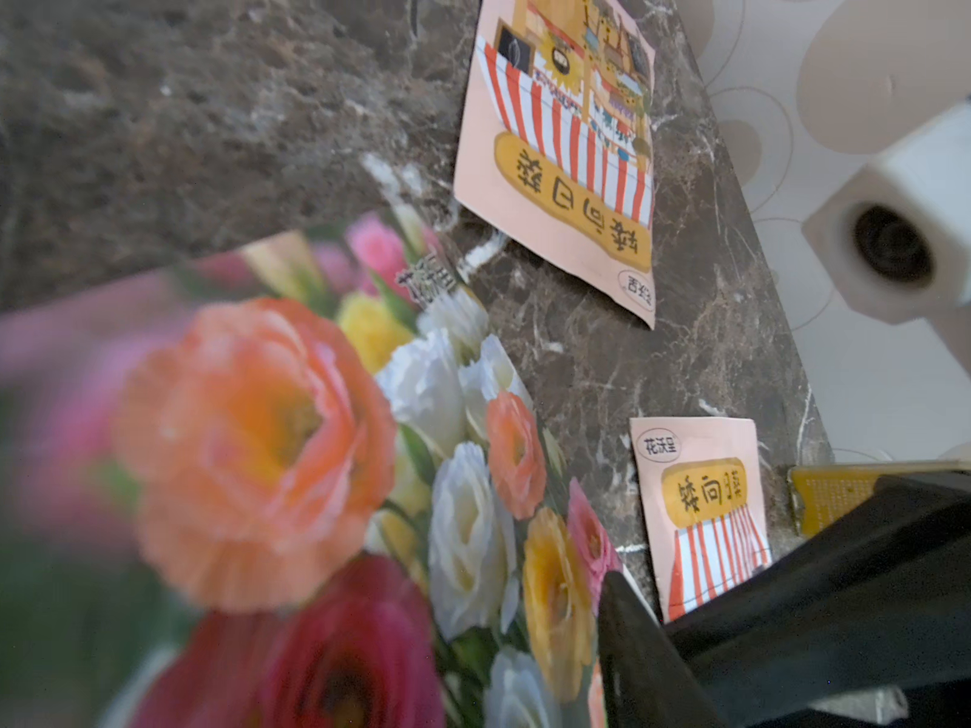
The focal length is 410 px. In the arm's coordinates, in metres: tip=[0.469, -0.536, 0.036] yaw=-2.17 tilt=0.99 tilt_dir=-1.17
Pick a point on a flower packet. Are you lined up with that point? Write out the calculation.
Flower packet: pixel (702, 496)
Spot straight below the gripper: (470, 583)
Error right in the picture ≈ 0.123 m
Error up in the picture ≈ 0.022 m
Picture right, in the arm's axes = (cos(yaw), sin(yaw)) = (cos(-2.17), sin(-2.17)) = (-0.564, -0.826)
Picture up, in the arm's axes = (-sin(yaw), cos(yaw)) = (0.826, -0.564)
Move = error right × picture right + error up × picture up = 0.123 × (-0.564, -0.826) + 0.022 × (0.826, -0.564) = (-0.051, -0.114) m
New position = tip + move = (0.469, -0.536) + (-0.051, -0.114) = (0.418, -0.650) m
Distance to move = √((-0.051)² + (-0.114)²) = 0.125 m
Lined up (within 0.02 m)? 0.125 ≥ 0.02, so no
